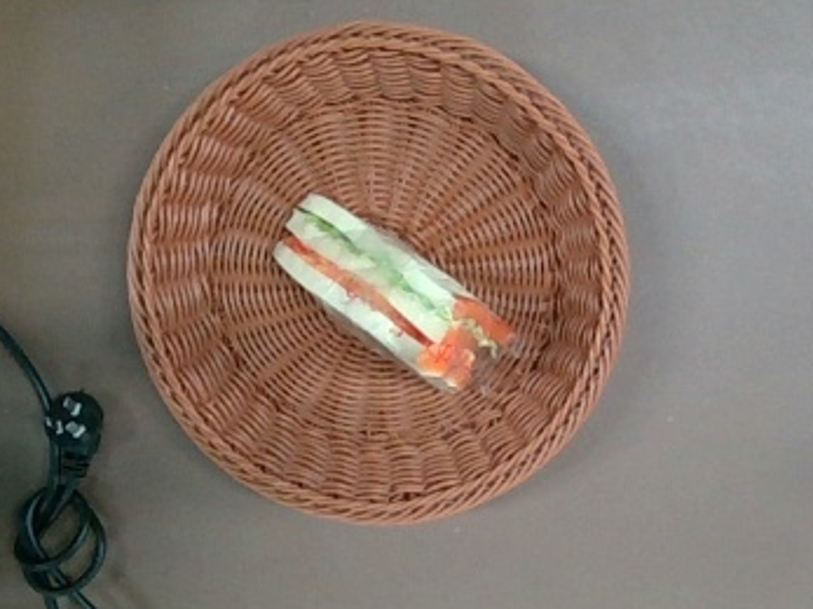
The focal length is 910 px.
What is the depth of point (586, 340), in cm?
54.5
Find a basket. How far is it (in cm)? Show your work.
Pixel: (209, 160)
Edges: (200, 96), (557, 452)
Size in the image = √((557 - 200)² + (452 - 96)²) = 504 px
True size ≈ 29.1 cm
Distance from the camera = focal length × true size / size in the image = 910 × 29.1 / 504 = 52.5 cm
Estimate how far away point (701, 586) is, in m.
0.620
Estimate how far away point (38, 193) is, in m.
0.578
